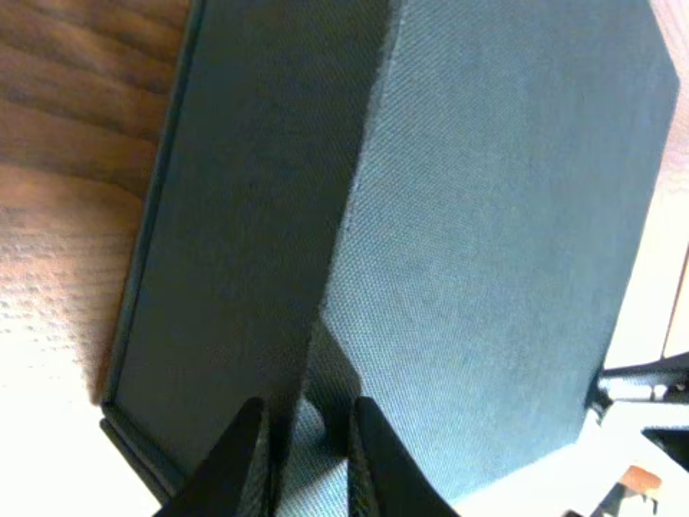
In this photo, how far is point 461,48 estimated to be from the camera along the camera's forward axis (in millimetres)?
107

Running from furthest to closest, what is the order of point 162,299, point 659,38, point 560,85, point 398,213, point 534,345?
point 659,38, point 534,345, point 560,85, point 162,299, point 398,213

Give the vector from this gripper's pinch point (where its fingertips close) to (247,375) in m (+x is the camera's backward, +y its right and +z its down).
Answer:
(-0.003, -0.012, -0.009)

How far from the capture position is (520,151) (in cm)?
13.6

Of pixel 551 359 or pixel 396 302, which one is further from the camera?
pixel 551 359

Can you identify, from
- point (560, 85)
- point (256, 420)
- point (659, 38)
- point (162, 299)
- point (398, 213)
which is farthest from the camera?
point (659, 38)

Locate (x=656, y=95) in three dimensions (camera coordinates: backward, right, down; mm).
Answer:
(-227, 144, -76)

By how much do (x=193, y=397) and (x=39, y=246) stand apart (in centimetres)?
5.9

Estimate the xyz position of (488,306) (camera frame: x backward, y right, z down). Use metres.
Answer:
(-0.140, 0.042, 0.014)

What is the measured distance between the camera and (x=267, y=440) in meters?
0.088

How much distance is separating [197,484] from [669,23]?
621 millimetres

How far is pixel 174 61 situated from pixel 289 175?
67mm

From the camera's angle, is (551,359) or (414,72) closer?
(414,72)

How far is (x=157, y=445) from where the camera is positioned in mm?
117

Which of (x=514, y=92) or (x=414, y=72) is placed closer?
(x=414, y=72)

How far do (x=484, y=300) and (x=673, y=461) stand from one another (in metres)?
0.171

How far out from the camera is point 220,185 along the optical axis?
0.114 meters

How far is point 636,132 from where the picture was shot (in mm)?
216

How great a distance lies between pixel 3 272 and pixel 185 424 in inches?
2.43

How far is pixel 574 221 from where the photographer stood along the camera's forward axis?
0.180 meters

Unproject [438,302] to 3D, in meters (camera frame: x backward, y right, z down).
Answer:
(-0.119, 0.023, 0.011)

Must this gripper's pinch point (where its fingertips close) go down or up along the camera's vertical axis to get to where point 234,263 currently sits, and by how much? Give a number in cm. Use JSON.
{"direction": "up", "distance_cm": 3.3}

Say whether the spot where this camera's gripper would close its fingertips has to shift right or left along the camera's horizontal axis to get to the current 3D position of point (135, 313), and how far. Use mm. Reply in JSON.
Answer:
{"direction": "left", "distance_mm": 53}

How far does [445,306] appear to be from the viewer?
0.122 m

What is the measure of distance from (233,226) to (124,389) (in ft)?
0.213

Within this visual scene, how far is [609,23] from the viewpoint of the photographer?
0.555 feet

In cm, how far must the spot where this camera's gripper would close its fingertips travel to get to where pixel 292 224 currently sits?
4.1
